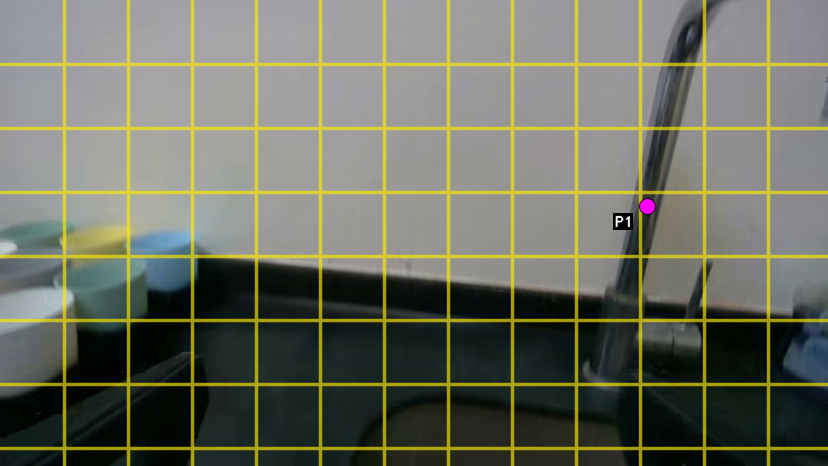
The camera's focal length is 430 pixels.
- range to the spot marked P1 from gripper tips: 13.4 in.
